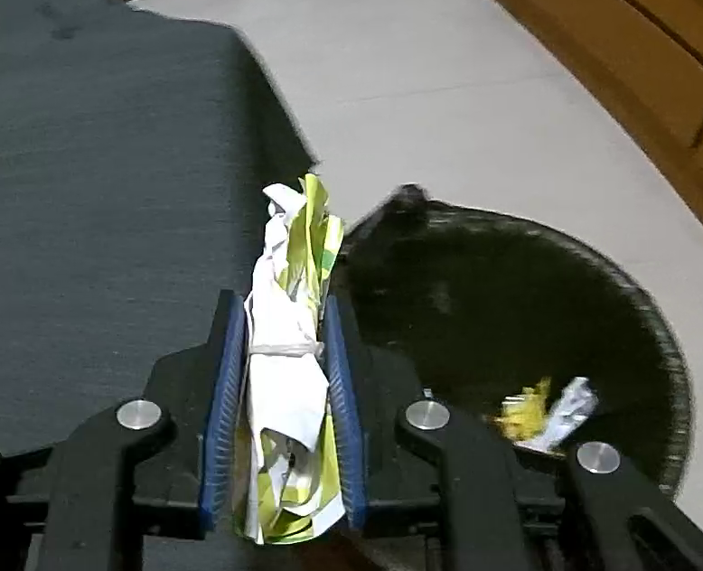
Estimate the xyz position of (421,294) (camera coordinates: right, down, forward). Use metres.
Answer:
(0.043, 0.006, 0.345)

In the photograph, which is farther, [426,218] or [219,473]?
[426,218]

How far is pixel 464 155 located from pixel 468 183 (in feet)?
0.252

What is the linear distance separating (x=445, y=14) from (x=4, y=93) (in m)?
1.377

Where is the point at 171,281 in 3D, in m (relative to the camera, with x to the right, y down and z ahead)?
(-0.061, 0.000, 0.185)

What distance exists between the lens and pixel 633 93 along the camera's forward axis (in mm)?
1020

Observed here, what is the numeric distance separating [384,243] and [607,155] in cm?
94.0

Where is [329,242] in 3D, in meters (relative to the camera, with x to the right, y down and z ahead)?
(-0.005, -0.010, 0.127)

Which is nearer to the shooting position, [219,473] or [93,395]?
[219,473]

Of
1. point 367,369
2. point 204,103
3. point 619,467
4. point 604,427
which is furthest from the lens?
point 604,427

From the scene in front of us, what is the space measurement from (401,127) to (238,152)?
3.025 ft

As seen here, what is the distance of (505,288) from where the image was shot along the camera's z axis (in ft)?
1.128

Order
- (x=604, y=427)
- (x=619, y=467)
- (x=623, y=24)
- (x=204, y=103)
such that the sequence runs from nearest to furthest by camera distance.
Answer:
(x=619, y=467), (x=204, y=103), (x=604, y=427), (x=623, y=24)

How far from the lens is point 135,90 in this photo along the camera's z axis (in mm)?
250

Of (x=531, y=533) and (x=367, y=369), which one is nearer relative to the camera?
(x=531, y=533)

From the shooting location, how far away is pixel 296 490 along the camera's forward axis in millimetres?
100

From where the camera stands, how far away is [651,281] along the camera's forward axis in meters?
0.880

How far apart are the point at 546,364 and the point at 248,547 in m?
0.259

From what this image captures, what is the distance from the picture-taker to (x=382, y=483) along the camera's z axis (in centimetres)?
7.4

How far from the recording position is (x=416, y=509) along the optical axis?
0.071 meters

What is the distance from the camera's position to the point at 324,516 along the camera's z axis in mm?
98

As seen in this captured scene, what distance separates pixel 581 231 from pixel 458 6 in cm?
83.3

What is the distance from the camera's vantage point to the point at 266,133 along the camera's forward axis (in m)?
0.336
